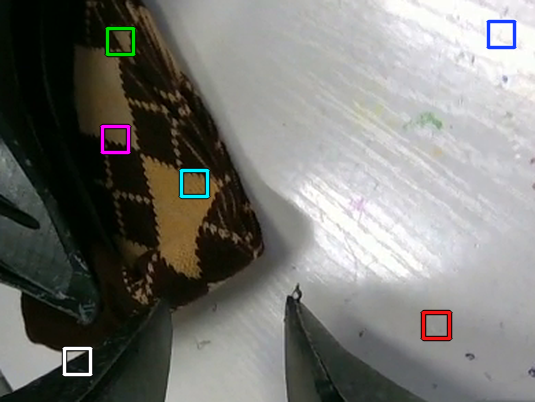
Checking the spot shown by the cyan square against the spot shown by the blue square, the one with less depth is the spot shown by the blue square.
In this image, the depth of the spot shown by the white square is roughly 4 inches.
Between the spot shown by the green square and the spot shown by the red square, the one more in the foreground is the spot shown by the red square.
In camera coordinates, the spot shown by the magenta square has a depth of 7 inches.
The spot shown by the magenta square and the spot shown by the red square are 5 inches apart.
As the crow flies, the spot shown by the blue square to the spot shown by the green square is 5 inches.
